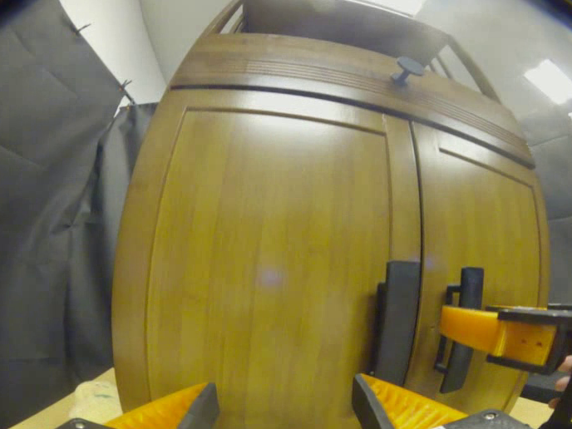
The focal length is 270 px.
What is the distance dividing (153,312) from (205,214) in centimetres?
7.0

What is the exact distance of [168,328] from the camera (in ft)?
0.41

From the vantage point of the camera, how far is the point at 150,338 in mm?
121

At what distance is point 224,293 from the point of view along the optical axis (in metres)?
0.13

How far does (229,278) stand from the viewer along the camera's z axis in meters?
0.14

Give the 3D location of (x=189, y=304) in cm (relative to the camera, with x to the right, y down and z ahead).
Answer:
(-5.2, 5.4, 12.9)

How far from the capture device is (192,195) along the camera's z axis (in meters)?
0.14

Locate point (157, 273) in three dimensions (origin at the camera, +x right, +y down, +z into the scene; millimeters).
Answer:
(-71, 35, 132)

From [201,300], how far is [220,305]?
1.1 centimetres

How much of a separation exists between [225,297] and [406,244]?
11.1 cm

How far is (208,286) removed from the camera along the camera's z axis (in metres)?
0.13

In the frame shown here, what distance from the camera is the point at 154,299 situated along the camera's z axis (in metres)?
0.13

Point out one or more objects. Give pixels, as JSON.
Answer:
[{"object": "round knob", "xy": [408, 71]}, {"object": "cabinet", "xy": [275, 277]}]

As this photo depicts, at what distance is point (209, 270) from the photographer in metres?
0.14
